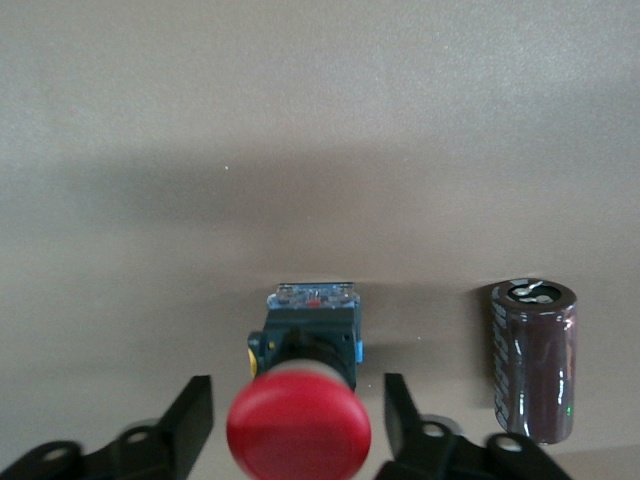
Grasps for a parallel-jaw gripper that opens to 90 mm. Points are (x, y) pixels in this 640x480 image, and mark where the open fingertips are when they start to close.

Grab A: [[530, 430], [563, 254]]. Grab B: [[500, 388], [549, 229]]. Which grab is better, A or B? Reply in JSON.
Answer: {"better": "A", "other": "finger_hits_object"}

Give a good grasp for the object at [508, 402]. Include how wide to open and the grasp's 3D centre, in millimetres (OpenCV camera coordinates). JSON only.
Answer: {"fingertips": [[466, 356], [581, 345]], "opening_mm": 49, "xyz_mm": [87, 46, 167]}

